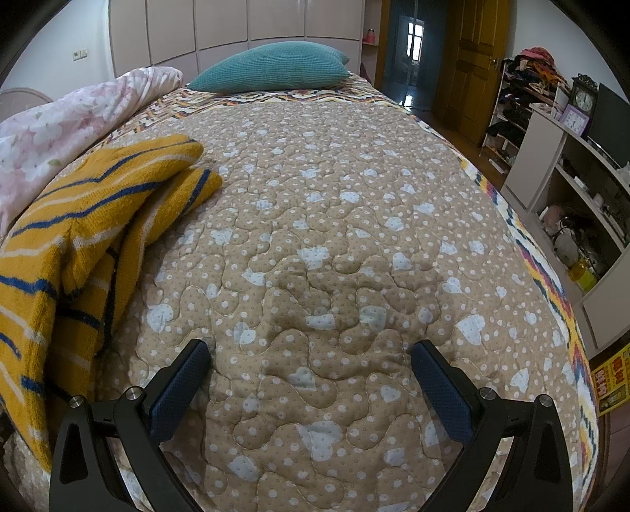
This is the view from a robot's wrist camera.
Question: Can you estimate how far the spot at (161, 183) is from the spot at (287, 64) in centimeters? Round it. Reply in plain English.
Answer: roughly 52cm

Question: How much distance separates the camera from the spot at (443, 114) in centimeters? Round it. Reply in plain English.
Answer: About 205cm.

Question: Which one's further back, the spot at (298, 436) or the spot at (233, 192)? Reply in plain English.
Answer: The spot at (233, 192) is further.

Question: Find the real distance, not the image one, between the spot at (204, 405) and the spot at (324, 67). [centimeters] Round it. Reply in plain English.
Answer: 63cm or so.

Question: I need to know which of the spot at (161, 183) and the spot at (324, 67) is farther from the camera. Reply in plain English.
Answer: The spot at (324, 67) is farther.

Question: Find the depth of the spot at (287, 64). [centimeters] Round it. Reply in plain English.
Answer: Depth: 42cm.

